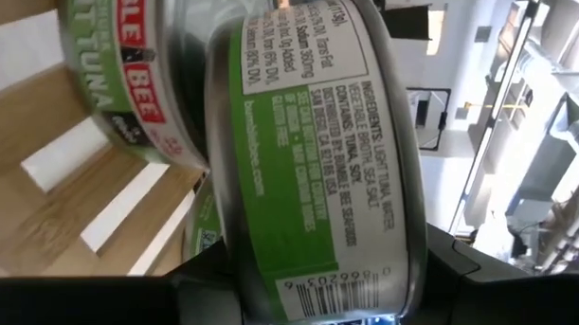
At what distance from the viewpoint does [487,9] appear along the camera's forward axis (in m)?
3.161

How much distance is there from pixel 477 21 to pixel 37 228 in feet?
13.327

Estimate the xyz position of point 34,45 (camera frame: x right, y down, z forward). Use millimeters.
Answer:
(-63, -29, 77)

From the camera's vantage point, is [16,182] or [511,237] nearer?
[16,182]

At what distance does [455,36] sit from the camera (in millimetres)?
3306

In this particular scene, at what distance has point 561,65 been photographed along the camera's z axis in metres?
2.863

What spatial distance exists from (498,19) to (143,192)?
13.452 feet

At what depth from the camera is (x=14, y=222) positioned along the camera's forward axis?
0.080 m

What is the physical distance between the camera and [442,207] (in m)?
3.808

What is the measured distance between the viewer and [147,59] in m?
0.075

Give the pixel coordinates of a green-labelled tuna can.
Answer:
(313,151)

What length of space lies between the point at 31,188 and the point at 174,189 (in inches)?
2.43

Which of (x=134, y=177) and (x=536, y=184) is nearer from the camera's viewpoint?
(x=134, y=177)

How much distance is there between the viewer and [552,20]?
3.173m

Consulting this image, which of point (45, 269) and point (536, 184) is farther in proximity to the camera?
point (536, 184)

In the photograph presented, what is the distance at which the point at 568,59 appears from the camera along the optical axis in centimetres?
294.6

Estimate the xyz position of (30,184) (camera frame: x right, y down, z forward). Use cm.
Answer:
(-6.8, 0.6, 8.2)
